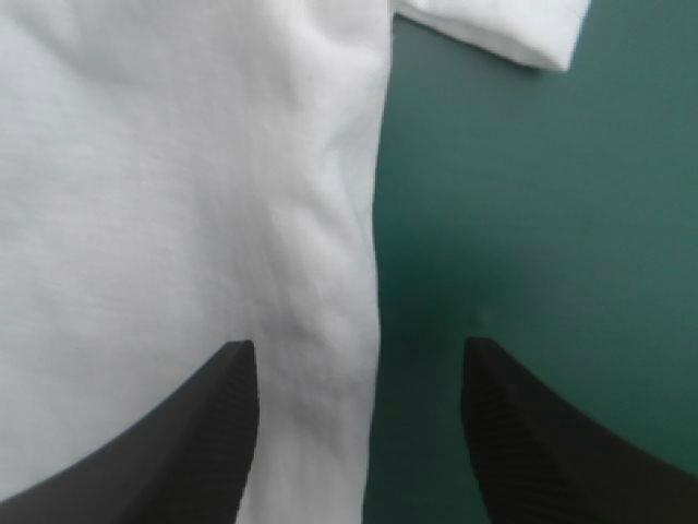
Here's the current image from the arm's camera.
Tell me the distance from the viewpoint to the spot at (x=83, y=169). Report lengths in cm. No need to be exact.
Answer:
It's 13 cm away.
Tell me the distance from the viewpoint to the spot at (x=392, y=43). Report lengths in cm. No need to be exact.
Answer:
It's 13 cm away.
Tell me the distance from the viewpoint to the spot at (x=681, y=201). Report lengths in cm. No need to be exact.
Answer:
It's 14 cm away.
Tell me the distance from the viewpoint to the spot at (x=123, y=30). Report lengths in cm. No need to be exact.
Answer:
It's 12 cm away.
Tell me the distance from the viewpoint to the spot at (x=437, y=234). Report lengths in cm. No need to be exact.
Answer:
It's 14 cm away.
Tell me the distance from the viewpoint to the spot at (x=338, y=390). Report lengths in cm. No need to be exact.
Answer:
It's 14 cm away.
